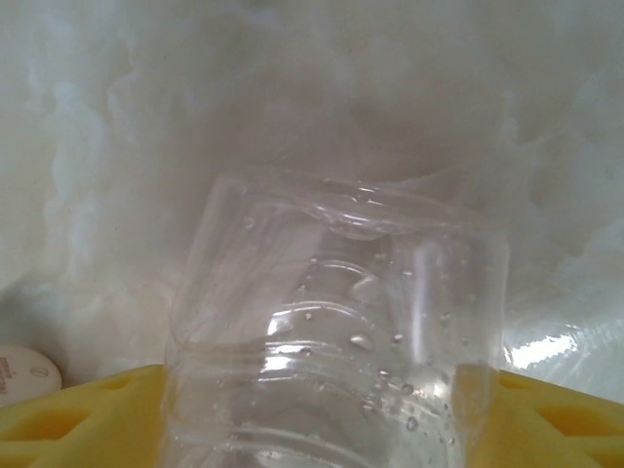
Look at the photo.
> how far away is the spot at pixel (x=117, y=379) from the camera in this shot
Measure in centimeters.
I'd estimate 8.2 centimeters.
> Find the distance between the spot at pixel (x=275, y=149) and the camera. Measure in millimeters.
The spot at pixel (x=275, y=149) sits about 111 millimeters away.
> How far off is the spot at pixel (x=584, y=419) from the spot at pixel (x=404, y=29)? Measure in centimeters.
Best guess: 9.6 centimeters.
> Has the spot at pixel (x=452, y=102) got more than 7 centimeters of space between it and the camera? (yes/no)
yes
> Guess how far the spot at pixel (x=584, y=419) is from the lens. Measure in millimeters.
70 millimeters from the camera.
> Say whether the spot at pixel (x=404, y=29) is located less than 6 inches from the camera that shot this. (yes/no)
yes
